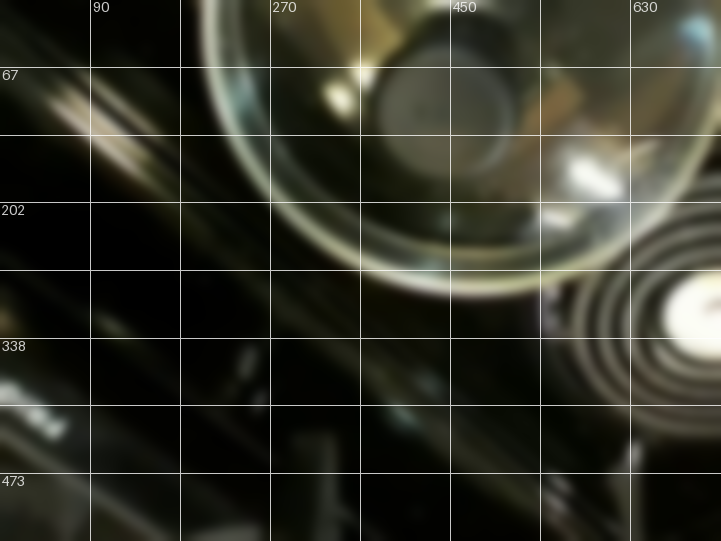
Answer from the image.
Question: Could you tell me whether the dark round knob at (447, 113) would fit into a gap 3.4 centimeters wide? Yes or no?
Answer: No.

